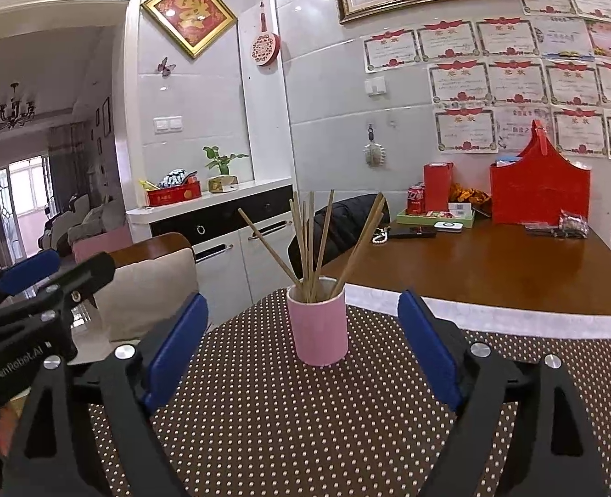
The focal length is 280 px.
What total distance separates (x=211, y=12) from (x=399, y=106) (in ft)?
4.487

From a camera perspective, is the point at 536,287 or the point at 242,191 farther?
the point at 242,191

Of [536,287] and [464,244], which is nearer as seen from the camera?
[536,287]

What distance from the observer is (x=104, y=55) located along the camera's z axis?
7.308ft

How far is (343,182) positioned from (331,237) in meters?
0.630

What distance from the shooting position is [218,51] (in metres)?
1.418

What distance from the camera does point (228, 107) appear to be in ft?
5.182

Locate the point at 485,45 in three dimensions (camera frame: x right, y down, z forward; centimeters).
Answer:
(76.5, -81.5, 76.6)

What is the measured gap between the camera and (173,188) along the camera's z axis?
116.3 centimetres

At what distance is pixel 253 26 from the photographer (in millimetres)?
1388

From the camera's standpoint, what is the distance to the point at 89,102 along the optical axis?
3259mm

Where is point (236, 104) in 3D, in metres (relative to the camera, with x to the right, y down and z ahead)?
(-0.447, -0.919, 1.620)

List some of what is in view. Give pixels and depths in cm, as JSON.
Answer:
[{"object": "red bag", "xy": [540, 191], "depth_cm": 71.6}, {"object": "pink cup", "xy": [317, 323], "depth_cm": 36.8}, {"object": "bare brown table", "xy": [485, 269], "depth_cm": 57.3}, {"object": "brown mat", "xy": [301, 430], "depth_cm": 28.4}, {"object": "red can", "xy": [416, 200], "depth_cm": 105.9}, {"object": "small tray", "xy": [434, 219], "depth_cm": 95.0}]

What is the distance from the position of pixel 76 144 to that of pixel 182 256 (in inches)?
209.20

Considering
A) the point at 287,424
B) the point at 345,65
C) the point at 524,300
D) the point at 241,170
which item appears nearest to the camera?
the point at 287,424

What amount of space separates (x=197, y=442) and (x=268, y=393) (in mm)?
119

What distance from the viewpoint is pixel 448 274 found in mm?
588

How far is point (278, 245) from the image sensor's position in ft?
5.315
